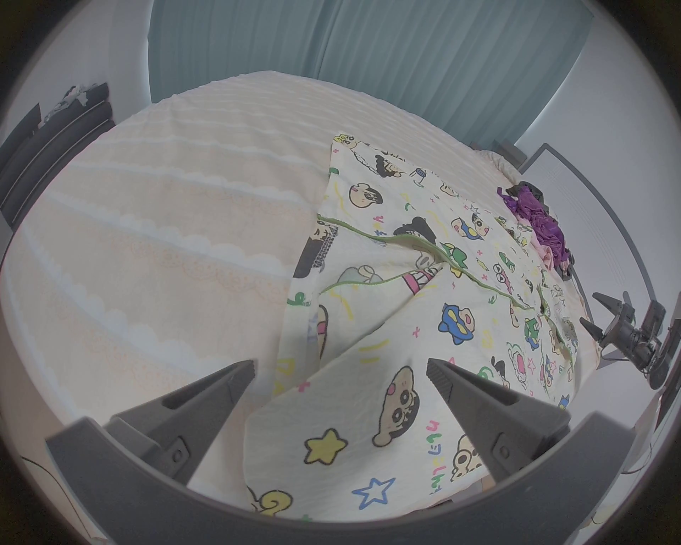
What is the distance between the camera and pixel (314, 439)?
2.8 in.
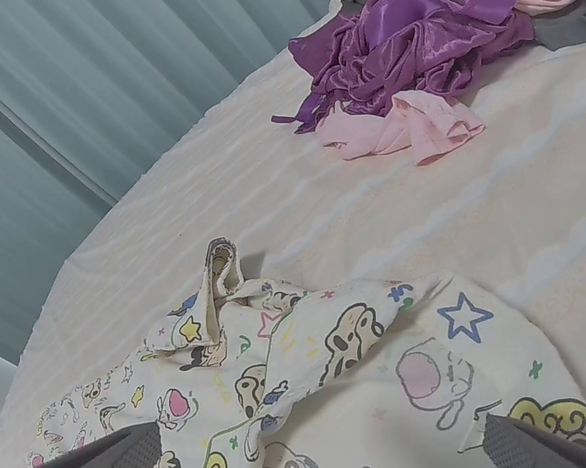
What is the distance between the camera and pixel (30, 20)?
42.8 in.
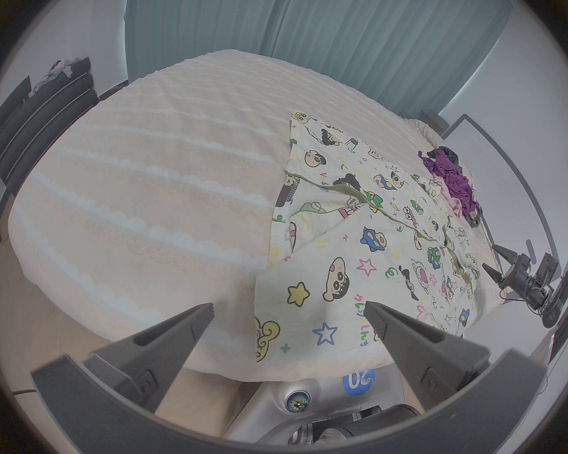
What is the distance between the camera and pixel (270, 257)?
6.2 in.
